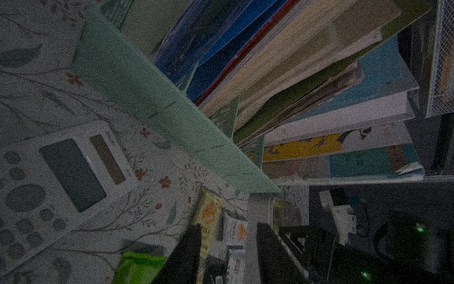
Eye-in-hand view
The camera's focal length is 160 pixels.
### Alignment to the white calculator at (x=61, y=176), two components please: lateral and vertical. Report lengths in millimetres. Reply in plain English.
141 mm to the left and 2 mm up.

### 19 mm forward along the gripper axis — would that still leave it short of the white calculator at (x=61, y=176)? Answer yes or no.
Yes.

